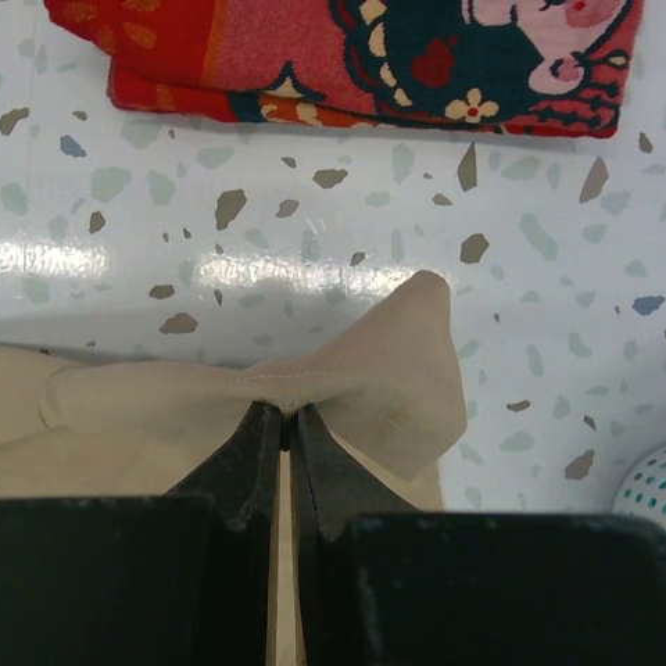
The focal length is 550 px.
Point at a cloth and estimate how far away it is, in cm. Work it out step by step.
Pixel: (490, 65)
Opposite edges: (111, 68), (627, 68)
Size in the image = 627 - 111 = 516 px
Real size ~ 25.0 cm
Distance from the camera = focal length * real size / size in the image = 550 * 25.0 / 516 = 26.6 cm
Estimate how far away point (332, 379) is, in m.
0.152
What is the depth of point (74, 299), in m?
0.303
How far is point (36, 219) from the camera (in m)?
0.299
